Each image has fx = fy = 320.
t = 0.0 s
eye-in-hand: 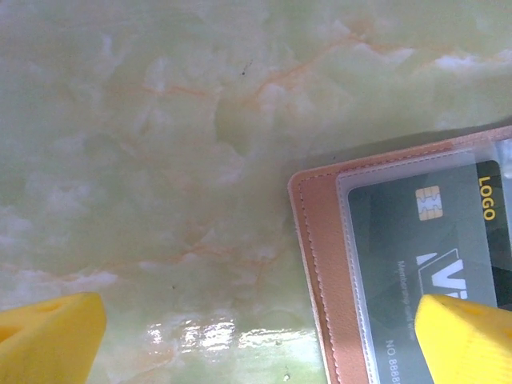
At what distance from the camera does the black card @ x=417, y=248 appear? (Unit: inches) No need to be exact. Approximately 4 in.
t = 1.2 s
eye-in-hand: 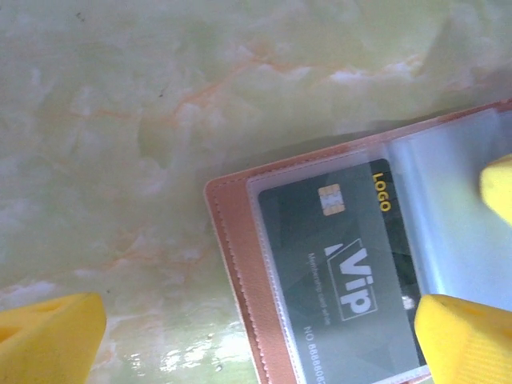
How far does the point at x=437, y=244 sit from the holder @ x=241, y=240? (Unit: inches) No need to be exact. Close to 3 in.
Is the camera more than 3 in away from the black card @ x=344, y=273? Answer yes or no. Yes.
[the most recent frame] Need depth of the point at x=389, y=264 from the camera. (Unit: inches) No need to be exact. Roughly 5 in.
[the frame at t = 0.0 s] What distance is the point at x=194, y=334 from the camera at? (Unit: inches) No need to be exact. The point at x=194, y=334 sits about 5 in away.
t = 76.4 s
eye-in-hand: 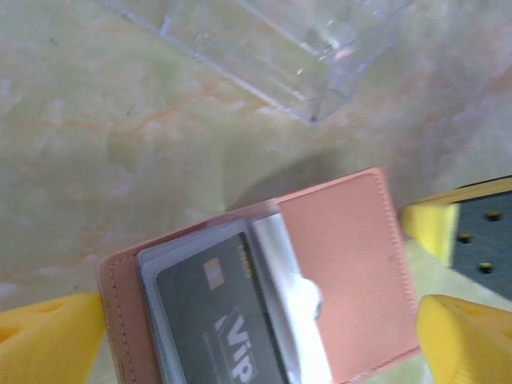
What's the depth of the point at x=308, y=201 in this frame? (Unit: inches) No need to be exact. It's about 6 in away.
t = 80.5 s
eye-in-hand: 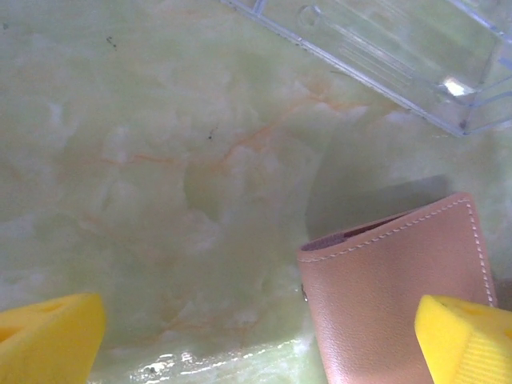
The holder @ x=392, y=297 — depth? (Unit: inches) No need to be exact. It's roughly 4 in from the lens.
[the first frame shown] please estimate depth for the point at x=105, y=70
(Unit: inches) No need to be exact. Looks like 4 in.
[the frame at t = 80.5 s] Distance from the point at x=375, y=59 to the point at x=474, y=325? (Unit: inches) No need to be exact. Around 4 in, point to point.
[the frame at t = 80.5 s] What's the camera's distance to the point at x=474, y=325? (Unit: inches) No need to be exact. Estimated at 3 in.
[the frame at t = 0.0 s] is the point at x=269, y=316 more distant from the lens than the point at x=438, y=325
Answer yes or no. Yes.
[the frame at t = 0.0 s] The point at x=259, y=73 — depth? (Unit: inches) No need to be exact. Depth: 4 in.
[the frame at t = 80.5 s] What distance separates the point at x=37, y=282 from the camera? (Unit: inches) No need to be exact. It's 4 in away.
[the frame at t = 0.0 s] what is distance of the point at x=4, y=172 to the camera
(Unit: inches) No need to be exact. The camera is 4 in from the point at x=4, y=172.
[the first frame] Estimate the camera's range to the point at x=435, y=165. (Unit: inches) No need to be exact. The point at x=435, y=165 sits about 4 in away.
